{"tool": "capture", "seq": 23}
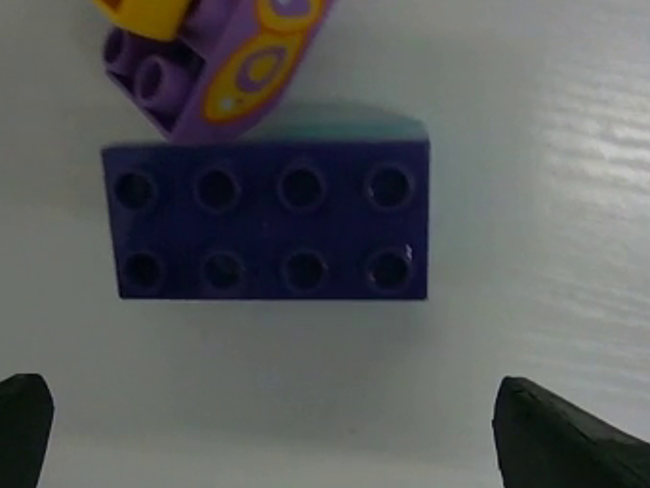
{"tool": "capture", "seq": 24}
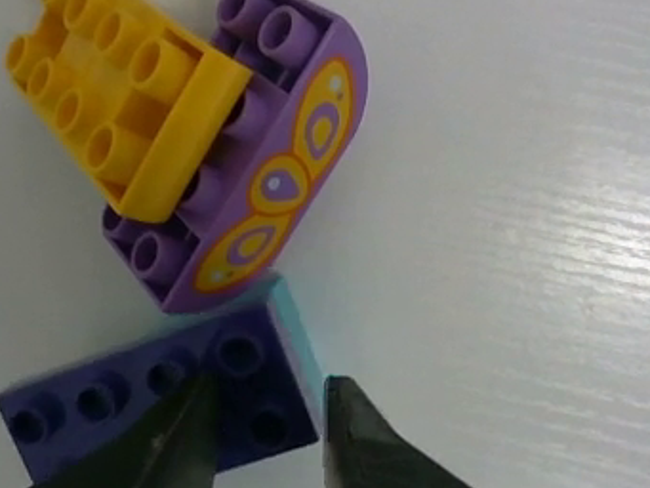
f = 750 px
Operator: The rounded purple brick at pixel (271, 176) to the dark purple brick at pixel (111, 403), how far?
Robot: approximately 5.6 centimeters
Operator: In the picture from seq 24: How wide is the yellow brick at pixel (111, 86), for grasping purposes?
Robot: approximately 3.0 centimeters
